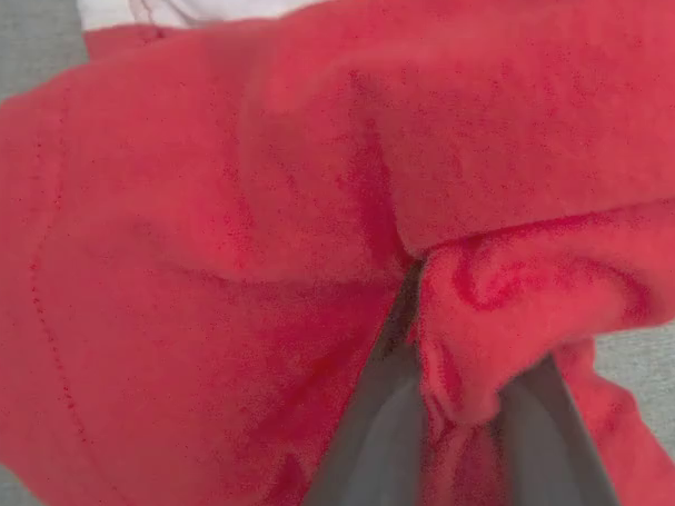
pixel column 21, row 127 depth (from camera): 13.6 cm
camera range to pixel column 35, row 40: 15.3 cm
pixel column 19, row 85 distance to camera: 15.2 cm
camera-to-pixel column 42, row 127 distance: 13.4 cm
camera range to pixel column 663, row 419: 15.1 cm
